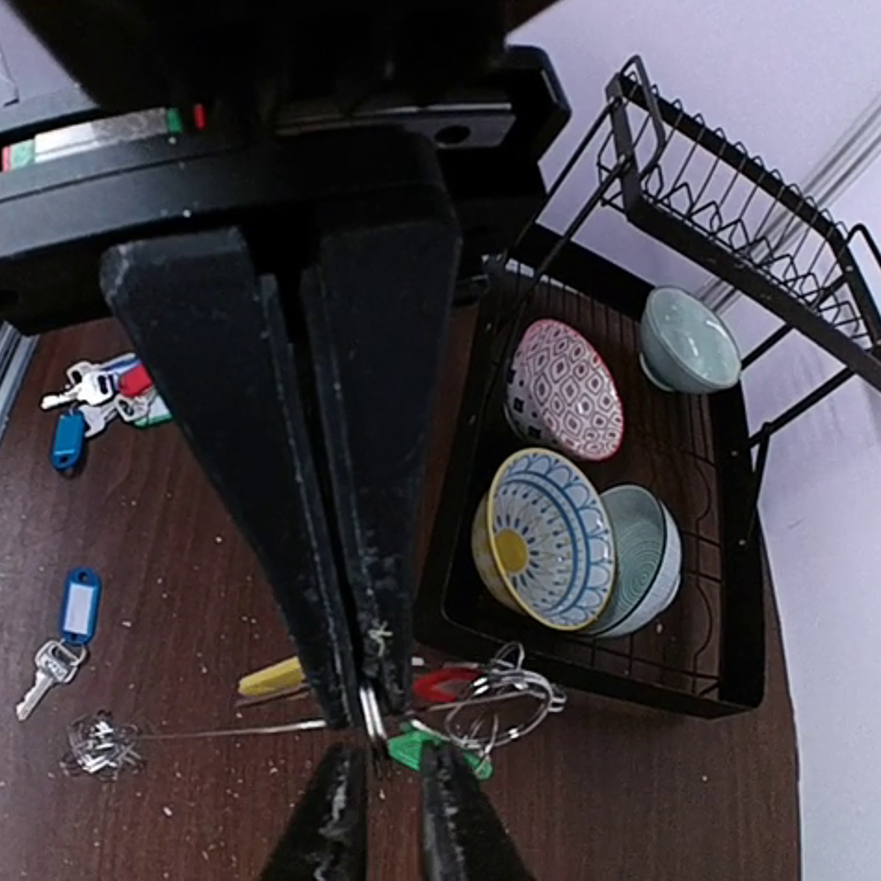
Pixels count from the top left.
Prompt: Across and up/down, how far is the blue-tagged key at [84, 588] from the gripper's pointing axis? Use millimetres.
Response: Left: 186mm, down: 142mm.

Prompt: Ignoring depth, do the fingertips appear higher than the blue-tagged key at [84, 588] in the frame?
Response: No.

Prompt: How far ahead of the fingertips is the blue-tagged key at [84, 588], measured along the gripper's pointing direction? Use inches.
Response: 8.7in.

